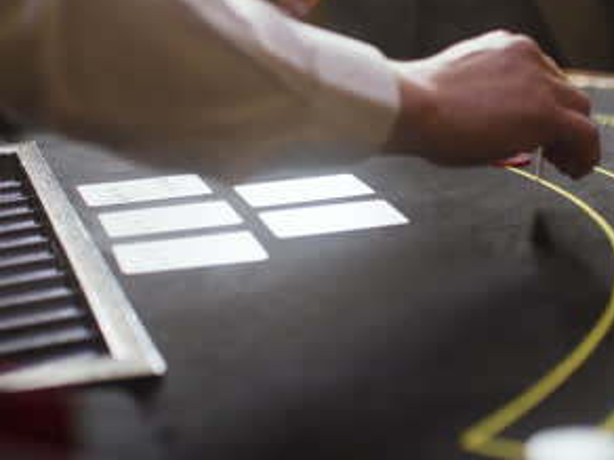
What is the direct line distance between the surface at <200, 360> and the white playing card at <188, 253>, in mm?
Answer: 136
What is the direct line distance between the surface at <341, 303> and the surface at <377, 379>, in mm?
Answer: 83
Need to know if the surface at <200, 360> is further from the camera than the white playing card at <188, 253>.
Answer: no
